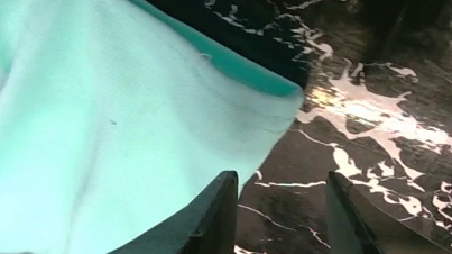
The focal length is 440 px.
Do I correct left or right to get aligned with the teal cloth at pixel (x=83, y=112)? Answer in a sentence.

With respect to the fingers, the teal cloth at pixel (x=83, y=112) is located on the left.

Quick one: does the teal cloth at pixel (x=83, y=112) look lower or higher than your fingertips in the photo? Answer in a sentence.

The teal cloth at pixel (x=83, y=112) is higher in the photo.

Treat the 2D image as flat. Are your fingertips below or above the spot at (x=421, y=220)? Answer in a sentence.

The fingertips appear above the spot at (x=421, y=220) in the 2D image.

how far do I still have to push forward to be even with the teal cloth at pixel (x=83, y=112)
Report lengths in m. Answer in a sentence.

The approach depth from the fingertips to the teal cloth at pixel (x=83, y=112) is about 0.049 m.

